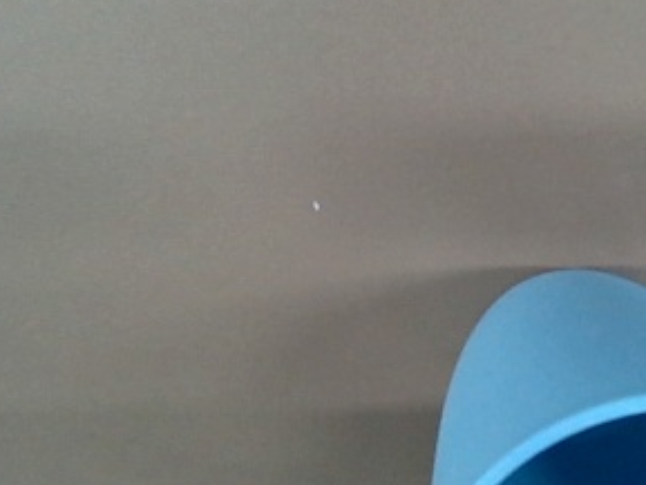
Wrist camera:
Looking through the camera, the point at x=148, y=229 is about 234 mm away.
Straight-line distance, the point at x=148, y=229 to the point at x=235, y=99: 42 mm.
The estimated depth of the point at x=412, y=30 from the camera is 212 mm.
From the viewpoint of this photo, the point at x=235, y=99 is 222 mm away.
